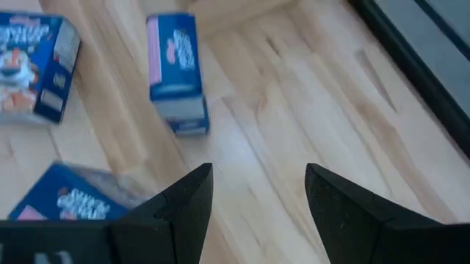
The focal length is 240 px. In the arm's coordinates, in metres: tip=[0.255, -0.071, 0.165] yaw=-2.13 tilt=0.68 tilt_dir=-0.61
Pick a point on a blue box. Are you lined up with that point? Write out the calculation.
Blue box: pixel (77, 193)
Going straight down, the gripper lands at: (240, 196)
Error right in the image ≈ -0.112 m
Error up in the image ≈ -0.006 m
Image right, in the arm's axes = (cos(yaw), sin(yaw)) = (cos(-2.13), sin(-2.13)) = (-0.531, -0.848)
Image up, in the arm's axes = (-sin(yaw), cos(yaw)) = (0.848, -0.531)
Move = error right × image right + error up × image up = -0.112 × (-0.531, -0.848) + (-0.006) × (0.848, -0.531) = (0.054, 0.098) m
Target = tip + move = (0.255, -0.071) + (0.054, 0.098) = (0.309, 0.027) m
Distance to move = √(0.054² + 0.098²) = 0.112 m
Lined up (within 0.02 m)? 0.112 ≥ 0.02, so no
